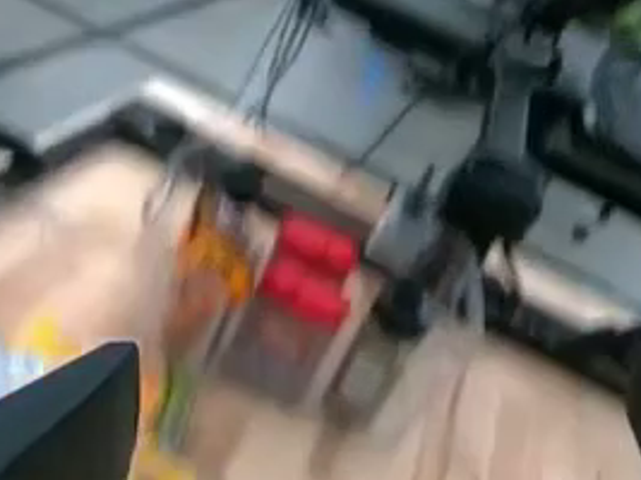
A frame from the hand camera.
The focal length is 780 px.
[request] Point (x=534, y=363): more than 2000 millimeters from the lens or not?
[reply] No
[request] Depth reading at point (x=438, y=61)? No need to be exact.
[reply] About 1155 millimeters
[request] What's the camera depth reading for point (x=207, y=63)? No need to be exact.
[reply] About 3372 millimeters
